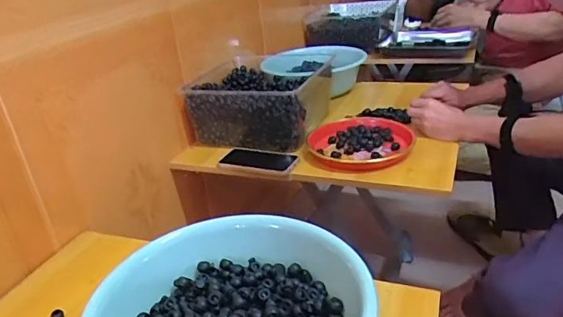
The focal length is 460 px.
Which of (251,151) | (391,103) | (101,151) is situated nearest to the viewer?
(101,151)

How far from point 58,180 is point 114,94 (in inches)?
7.44

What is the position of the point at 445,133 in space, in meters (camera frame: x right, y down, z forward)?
(0.328, -0.051, 0.932)

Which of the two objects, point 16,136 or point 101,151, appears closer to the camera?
point 16,136

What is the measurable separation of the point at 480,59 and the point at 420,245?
660 millimetres

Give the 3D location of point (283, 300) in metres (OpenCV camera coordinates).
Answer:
(0.003, 0.162, 0.519)

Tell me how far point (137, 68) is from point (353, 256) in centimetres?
58.6

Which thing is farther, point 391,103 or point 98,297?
point 391,103

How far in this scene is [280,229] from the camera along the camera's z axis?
591 millimetres

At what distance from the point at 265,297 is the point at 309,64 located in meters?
0.80

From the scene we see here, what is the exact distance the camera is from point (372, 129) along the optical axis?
1003 mm

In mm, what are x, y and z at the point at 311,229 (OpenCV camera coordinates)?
(37, 90, 574)

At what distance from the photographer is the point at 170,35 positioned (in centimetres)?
94.1

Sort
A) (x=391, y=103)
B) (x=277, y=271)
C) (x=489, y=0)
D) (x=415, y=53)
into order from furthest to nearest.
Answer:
(x=489, y=0) → (x=415, y=53) → (x=391, y=103) → (x=277, y=271)

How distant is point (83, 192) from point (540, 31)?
1.34m

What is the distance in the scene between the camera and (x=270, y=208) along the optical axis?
1.24m

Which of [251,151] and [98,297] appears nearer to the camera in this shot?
[98,297]

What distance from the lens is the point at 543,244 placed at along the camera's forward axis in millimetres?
802

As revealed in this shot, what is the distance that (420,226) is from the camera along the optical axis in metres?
1.59

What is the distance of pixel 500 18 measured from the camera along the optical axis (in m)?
1.36

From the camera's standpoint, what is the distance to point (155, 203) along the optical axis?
961 millimetres

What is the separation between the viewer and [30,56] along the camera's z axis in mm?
666

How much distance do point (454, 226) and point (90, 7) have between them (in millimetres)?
1155
